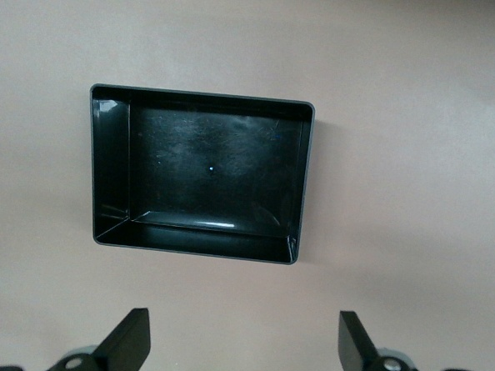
Euclidean distance to the box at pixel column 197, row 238 from fingertips ... 42 cm
